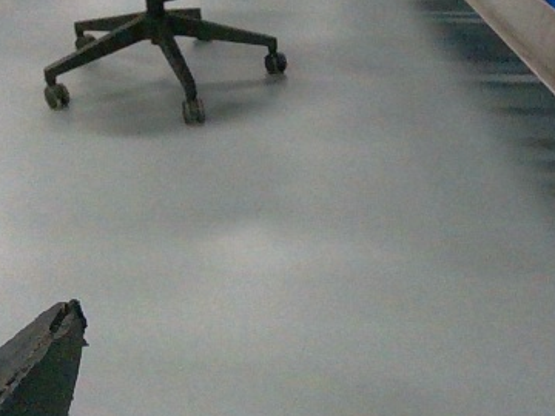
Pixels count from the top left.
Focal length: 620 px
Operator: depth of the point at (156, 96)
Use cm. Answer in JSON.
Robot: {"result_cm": 158.9}
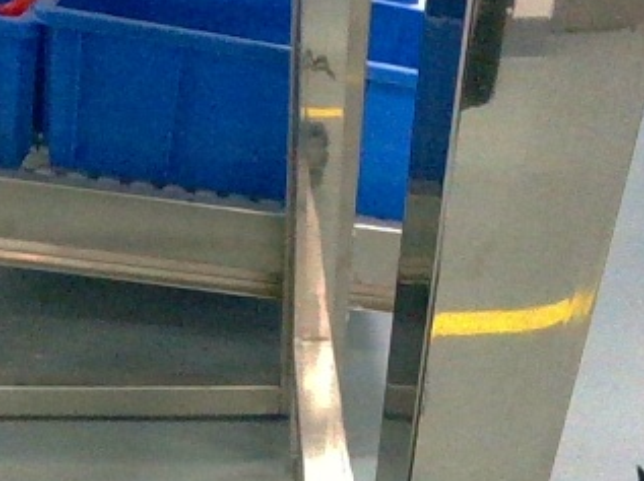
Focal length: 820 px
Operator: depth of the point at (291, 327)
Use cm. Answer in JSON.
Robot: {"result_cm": 79.7}
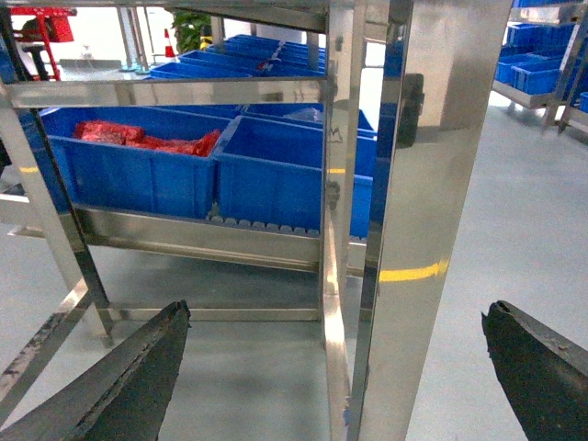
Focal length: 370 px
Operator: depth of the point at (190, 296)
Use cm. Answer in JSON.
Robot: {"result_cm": 111.2}
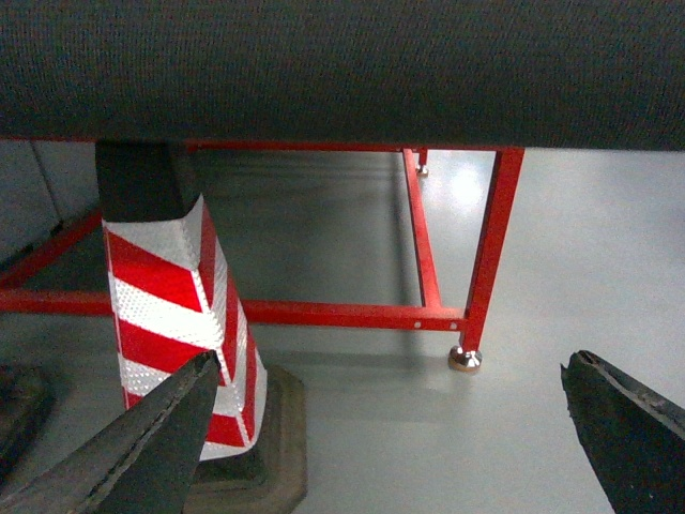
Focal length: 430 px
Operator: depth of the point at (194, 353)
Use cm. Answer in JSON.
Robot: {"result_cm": 62.1}
